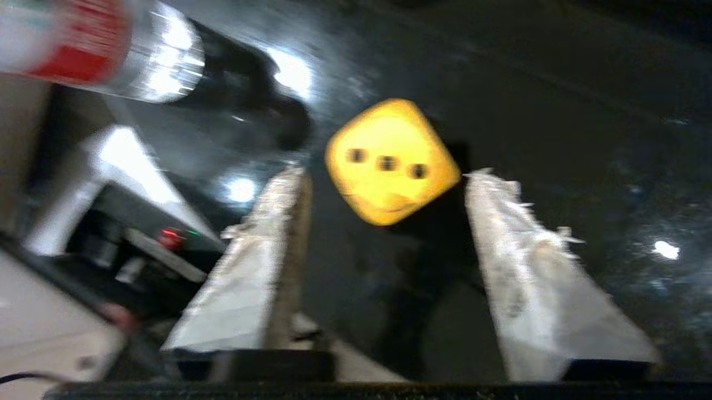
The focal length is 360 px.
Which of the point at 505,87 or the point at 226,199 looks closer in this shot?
the point at 505,87

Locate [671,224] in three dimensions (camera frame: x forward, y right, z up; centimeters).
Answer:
(19.1, 17.1, -1.3)

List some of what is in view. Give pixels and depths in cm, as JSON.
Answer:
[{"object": "die", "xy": [389, 161], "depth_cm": 17.3}]

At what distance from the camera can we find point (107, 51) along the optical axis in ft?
0.575

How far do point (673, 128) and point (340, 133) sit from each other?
0.610 feet

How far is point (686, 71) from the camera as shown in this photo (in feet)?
0.609

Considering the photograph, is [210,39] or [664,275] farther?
[210,39]

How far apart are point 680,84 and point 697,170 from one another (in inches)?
1.84

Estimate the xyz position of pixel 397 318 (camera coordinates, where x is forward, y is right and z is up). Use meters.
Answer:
(0.228, 0.027, -0.075)

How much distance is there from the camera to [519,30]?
20.4 cm

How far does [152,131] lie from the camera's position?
0.865 feet

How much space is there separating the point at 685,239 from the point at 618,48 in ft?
0.359

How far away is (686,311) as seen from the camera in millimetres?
191

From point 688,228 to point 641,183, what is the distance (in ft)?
0.109

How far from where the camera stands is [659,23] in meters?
0.187

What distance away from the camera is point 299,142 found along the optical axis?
23.9 cm

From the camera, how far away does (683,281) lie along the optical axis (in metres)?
0.191
